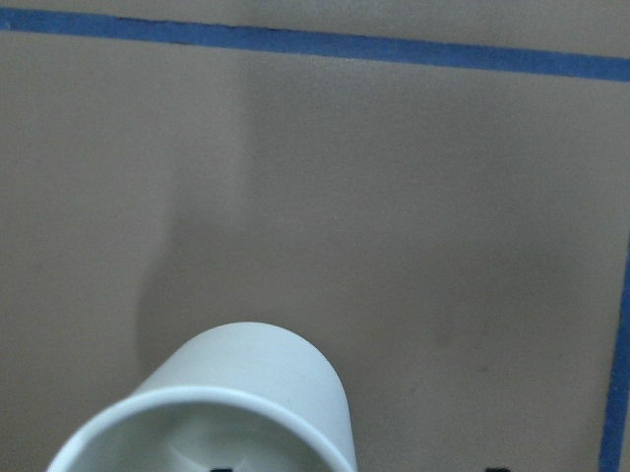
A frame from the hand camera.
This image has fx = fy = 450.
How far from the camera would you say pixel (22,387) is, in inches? Looks like 8.3 inches.
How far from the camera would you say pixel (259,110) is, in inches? Looks like 7.9 inches.
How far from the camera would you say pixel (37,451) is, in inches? Looks like 8.3 inches.
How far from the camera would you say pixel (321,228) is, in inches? Looks like 8.0 inches.
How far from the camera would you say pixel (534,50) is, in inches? Looks like 7.7 inches.
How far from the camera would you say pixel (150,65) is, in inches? Looks like 7.8 inches.
